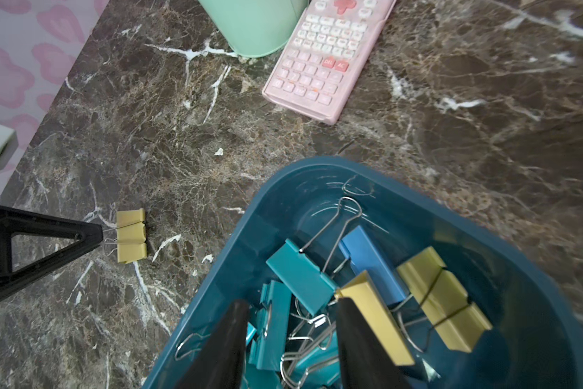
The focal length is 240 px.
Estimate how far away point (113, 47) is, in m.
0.378
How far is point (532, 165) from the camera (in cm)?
16.1
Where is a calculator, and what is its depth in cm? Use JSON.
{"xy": [327, 50], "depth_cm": 21.8}
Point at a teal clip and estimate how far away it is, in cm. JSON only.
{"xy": [268, 347], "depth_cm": 16.3}
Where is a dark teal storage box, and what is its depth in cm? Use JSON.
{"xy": [533, 352], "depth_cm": 11.2}
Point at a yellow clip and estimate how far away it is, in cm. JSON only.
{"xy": [460, 331], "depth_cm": 14.0}
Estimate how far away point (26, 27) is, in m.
0.384
